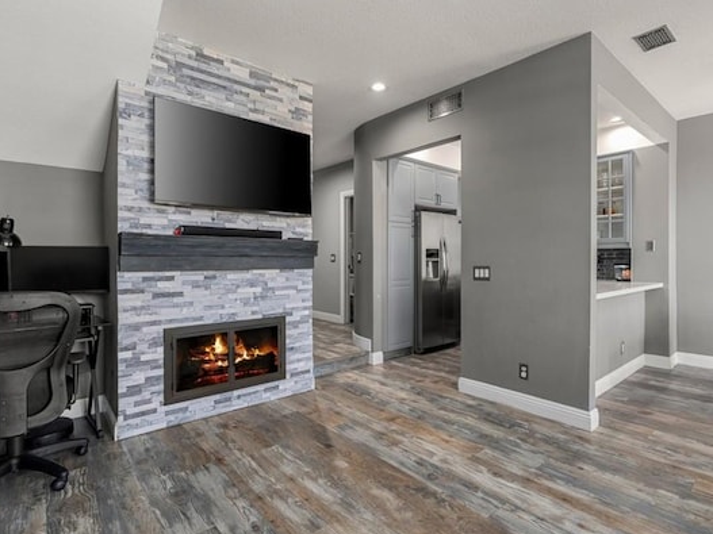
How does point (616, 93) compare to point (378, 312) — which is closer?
point (616, 93)

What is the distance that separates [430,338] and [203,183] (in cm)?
338

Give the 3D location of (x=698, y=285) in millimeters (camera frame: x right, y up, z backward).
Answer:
(3863, -214, -4557)

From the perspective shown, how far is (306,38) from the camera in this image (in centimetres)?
295

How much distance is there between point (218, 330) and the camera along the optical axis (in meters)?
3.17

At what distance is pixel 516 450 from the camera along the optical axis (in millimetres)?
2576

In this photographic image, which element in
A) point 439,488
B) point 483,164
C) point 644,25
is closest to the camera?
point 439,488

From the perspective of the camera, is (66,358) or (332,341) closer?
(66,358)

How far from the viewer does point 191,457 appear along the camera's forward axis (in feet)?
8.21

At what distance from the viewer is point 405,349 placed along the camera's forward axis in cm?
506

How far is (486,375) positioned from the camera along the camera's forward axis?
3541 mm

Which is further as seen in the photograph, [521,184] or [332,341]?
[332,341]

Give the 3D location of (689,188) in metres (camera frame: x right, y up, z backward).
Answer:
(3.80, 0.89, -4.60)

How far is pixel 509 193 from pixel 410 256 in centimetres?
187

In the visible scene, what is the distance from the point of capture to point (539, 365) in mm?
3182

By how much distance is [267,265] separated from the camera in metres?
3.41

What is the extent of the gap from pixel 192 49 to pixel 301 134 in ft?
3.35

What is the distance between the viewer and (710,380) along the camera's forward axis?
4.02 metres

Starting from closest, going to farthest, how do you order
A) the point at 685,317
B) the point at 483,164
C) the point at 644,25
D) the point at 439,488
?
1. the point at 439,488
2. the point at 644,25
3. the point at 483,164
4. the point at 685,317

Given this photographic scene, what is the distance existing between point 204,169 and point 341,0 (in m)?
1.49

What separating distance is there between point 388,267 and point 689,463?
10.2 ft

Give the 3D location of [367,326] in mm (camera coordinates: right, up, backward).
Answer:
(130, -712, -4821)

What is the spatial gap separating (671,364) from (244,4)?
5394mm
